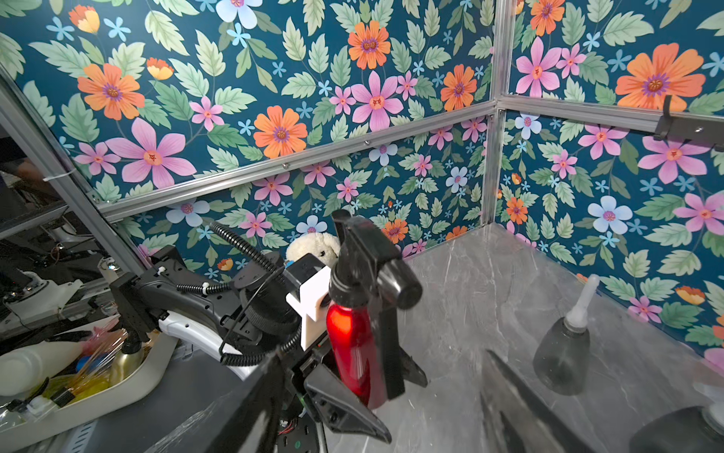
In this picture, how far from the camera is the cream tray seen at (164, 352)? The cream tray seen at (164, 352) sits about 62.9 centimeters away.
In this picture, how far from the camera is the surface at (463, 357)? The surface at (463, 357) sits about 56.3 centimeters away.
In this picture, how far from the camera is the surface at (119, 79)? The surface at (119, 79) sits about 45.5 centimeters away.
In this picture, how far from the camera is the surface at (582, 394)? The surface at (582, 394) sits about 47.6 centimeters away.
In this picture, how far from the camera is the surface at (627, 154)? The surface at (627, 154) sits about 52.2 centimeters away.
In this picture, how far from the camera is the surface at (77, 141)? The surface at (77, 141) sits about 46.7 centimeters away.
